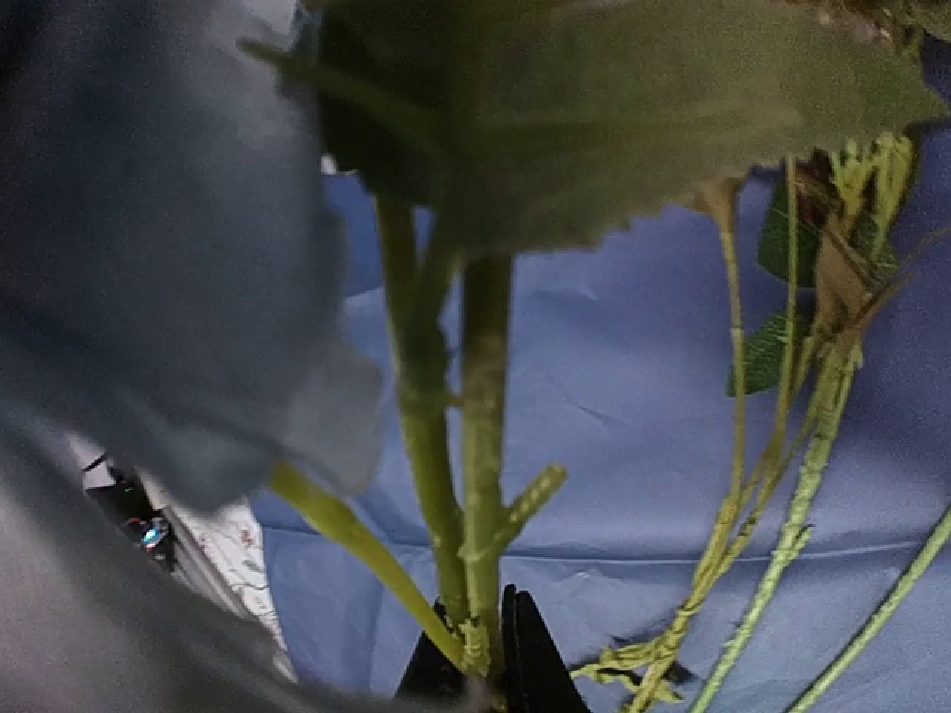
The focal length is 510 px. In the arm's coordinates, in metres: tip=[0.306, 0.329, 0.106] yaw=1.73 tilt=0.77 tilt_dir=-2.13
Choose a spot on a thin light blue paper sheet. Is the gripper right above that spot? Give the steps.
Thin light blue paper sheet: pixel (621, 337)
Spot straight below the gripper: (636, 506)
Offset right in the picture ~ -0.005 m
Offset up in the picture ~ 0.059 m
Picture right, in the arm's axes = (cos(yaw), sin(yaw)) = (cos(1.73), sin(1.73)) = (-0.159, 0.987)
Picture up, in the arm's axes = (-sin(yaw), cos(yaw)) = (-0.987, -0.159)
Move = offset right * picture right + offset up * picture up = -0.005 * (-0.159, 0.987) + 0.059 * (-0.987, -0.159) = (-0.057, -0.014) m
Target = tip + move = (0.306, 0.329) + (-0.057, -0.014) = (0.249, 0.315) m
Distance to move = sqrt((-0.057)**2 + (-0.014)**2) = 0.059 m
Lined up (within 0.02 m)? 0.059 >= 0.02, so no
